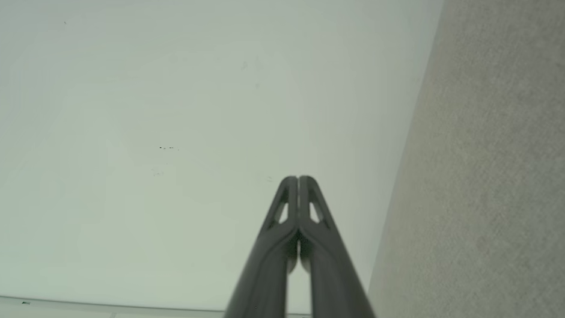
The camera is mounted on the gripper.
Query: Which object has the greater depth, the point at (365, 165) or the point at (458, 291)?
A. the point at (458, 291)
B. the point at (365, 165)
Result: B. the point at (365, 165)
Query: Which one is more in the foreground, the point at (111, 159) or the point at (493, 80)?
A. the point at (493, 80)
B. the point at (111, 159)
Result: A. the point at (493, 80)
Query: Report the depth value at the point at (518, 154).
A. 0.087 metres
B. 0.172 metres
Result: B. 0.172 metres
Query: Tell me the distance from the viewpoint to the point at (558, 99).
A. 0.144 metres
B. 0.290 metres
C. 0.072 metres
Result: A. 0.144 metres
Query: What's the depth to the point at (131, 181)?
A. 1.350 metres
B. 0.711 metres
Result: B. 0.711 metres
